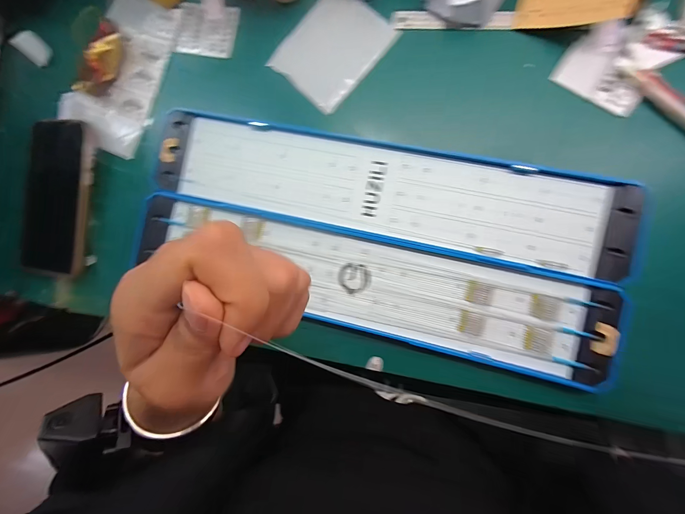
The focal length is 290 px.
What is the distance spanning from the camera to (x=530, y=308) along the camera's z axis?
25.7cm

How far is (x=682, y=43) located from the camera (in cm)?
24.2

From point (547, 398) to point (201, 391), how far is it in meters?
0.286

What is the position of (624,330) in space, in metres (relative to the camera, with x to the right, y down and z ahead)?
(0.230, 0.060, 0.241)

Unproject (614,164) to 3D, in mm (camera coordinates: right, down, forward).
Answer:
(249, -84, 269)

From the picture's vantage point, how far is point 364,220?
279mm

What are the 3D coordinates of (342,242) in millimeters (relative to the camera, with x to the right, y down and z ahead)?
(0, -14, 282)

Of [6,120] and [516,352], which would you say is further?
[6,120]

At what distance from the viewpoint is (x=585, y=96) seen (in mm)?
258

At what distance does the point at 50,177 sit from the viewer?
0.347 metres

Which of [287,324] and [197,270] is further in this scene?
[287,324]

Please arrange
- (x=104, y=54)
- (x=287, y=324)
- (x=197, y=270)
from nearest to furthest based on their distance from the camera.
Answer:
1. (x=197, y=270)
2. (x=287, y=324)
3. (x=104, y=54)

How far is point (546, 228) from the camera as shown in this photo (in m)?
0.258

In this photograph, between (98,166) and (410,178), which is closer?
(410,178)

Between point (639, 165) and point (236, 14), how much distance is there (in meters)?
0.414

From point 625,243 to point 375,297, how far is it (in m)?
0.213

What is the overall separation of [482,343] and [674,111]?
247mm

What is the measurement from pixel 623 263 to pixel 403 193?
0.189 meters

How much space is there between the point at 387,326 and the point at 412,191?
128 mm

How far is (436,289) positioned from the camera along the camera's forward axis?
268mm

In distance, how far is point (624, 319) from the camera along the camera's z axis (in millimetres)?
243

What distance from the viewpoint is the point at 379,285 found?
277 mm

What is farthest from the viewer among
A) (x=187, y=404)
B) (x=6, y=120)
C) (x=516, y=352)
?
(x=6, y=120)
